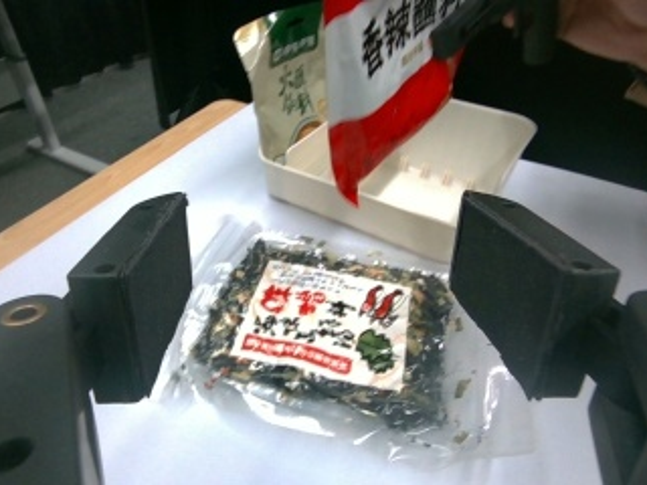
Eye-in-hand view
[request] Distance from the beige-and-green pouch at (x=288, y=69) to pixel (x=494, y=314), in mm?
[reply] ~389 millimeters
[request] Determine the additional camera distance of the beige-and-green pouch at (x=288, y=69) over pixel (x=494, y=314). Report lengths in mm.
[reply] ~334 millimeters
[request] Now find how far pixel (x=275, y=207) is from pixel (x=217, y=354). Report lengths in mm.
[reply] ~192 millimeters
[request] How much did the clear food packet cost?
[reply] I can't tell its price from the photo.
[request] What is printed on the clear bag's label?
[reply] The label has red and black Asian characters along with pictures of something red and something leafy green.
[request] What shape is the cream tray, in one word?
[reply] Rectangular
